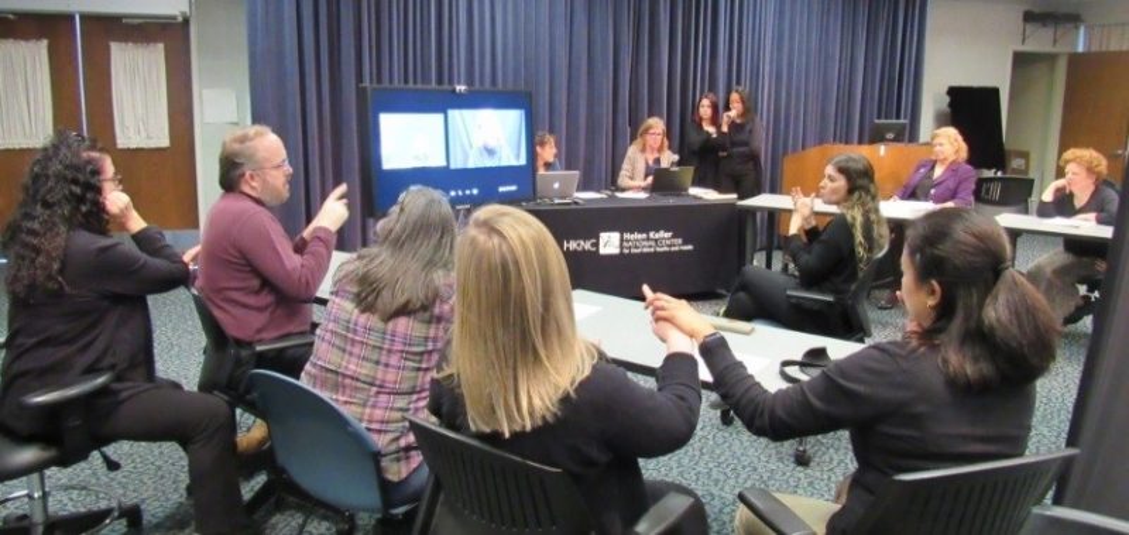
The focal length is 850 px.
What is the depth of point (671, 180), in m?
5.461
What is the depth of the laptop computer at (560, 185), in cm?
498.0
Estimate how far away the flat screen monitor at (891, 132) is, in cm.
705.9
